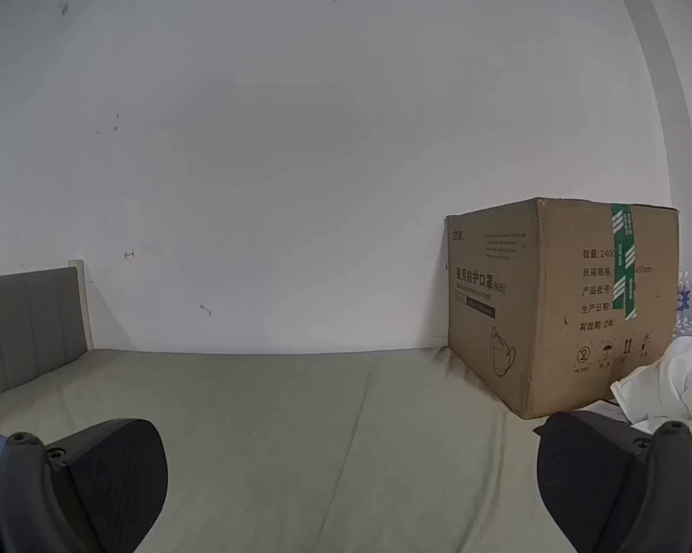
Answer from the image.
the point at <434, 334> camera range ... 124.8 centimetres
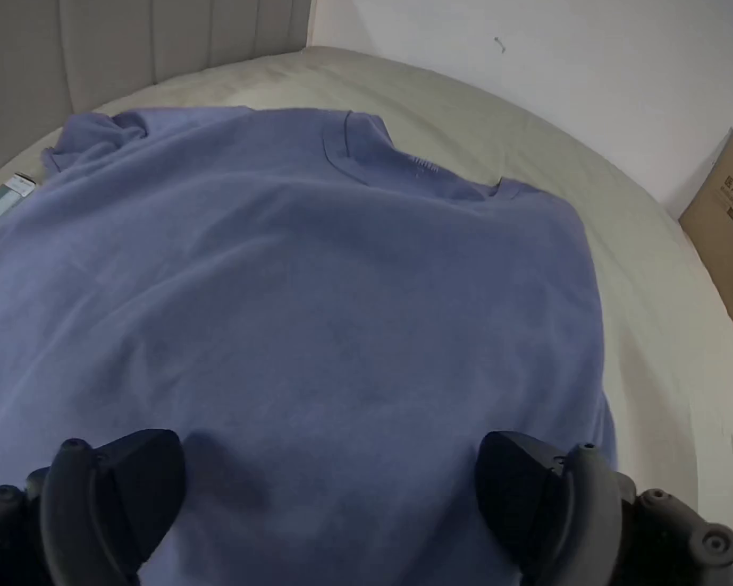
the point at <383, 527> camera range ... 8.6 centimetres
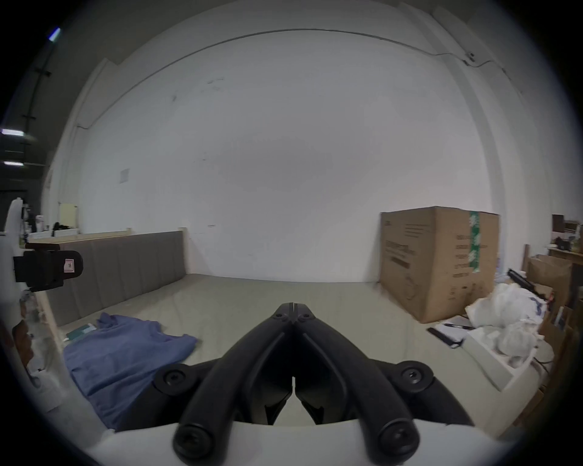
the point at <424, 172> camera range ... 102.5 centimetres
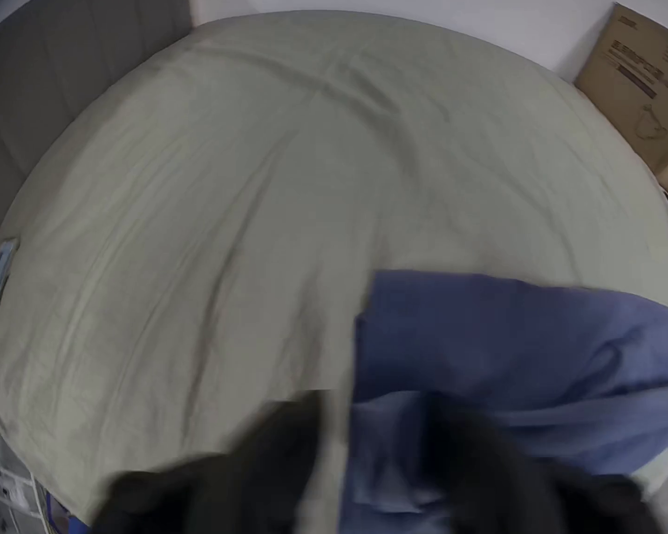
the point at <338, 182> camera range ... 18.9 centimetres
